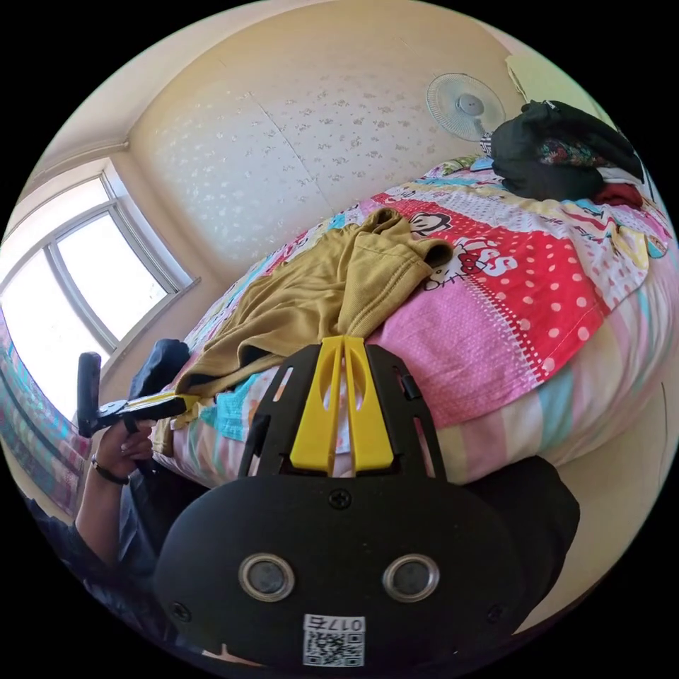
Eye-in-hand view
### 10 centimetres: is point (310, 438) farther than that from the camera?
no

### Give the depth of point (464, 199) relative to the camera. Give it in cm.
about 37.6 centimetres

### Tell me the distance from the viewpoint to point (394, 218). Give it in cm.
about 38.0 centimetres

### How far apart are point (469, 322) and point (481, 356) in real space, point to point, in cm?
about 3.0 centimetres

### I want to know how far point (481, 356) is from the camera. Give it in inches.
about 4.3 inches

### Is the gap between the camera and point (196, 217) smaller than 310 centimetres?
yes

